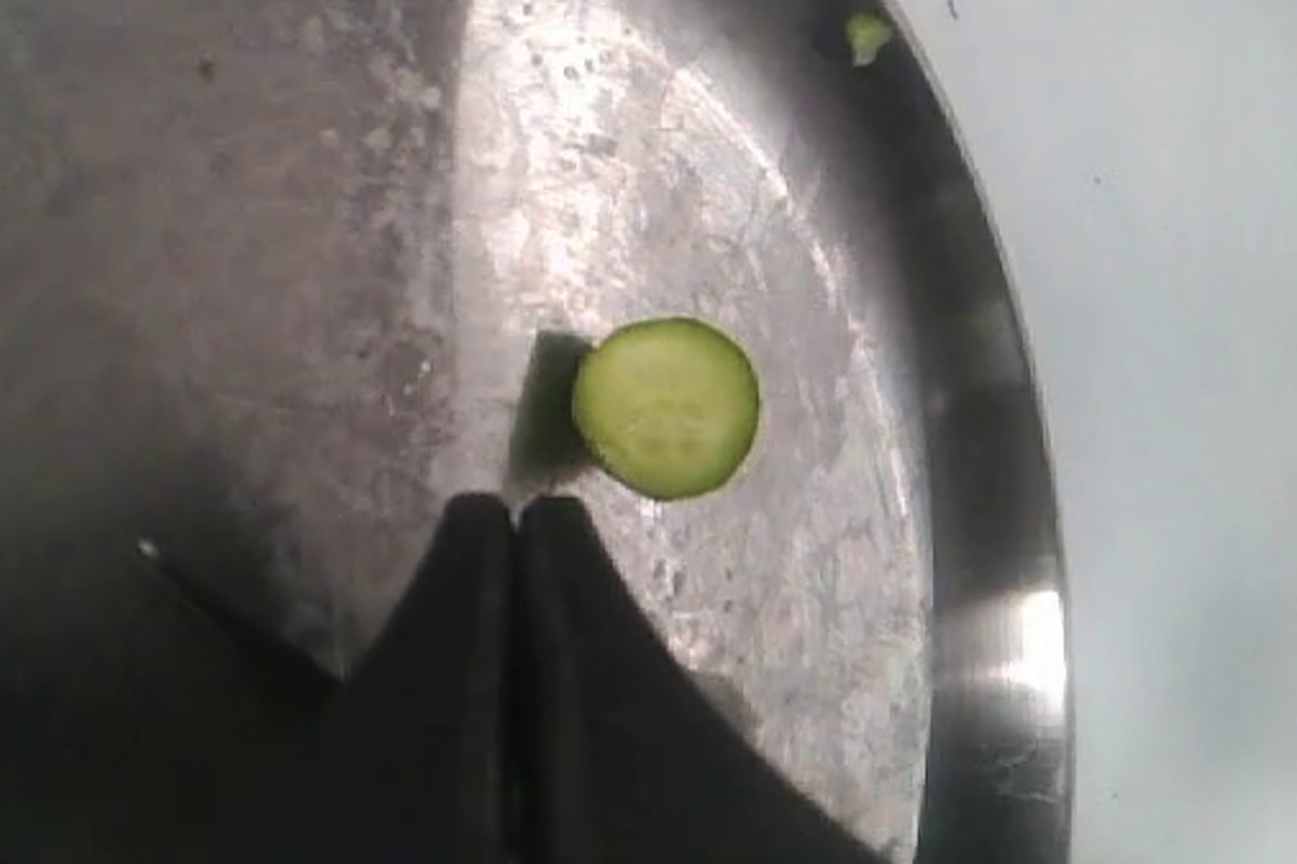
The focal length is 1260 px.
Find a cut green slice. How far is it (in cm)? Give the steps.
Position in the image: (665, 401)
Edges: (606, 342), (735, 471)
Apparent size = √((735 - 606)² + (471 - 342)²) = 182 px
Real size ≈ 2.2 cm
Distance from the camera = focal length × real size / apparent size = 1260 × 2.2 / 182 = 15.2 cm
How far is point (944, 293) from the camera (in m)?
0.219
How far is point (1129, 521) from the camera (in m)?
0.306
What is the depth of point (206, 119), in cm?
12.6
